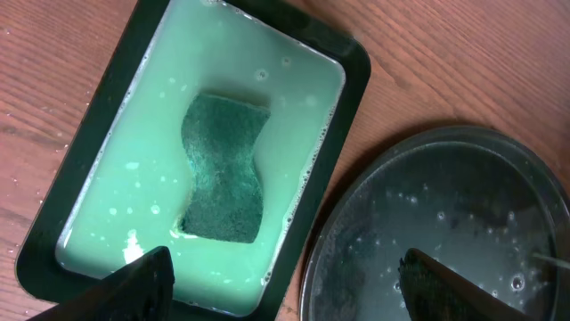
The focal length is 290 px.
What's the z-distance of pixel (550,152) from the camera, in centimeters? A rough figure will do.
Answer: 36 centimeters.
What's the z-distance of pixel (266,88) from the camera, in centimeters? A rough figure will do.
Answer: 26 centimeters.
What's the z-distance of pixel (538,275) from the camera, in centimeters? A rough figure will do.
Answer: 35 centimeters.
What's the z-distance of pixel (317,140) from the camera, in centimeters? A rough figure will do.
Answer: 28 centimeters.
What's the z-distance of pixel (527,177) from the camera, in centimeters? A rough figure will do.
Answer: 34 centimeters.
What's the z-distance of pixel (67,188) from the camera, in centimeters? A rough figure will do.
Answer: 22 centimeters.
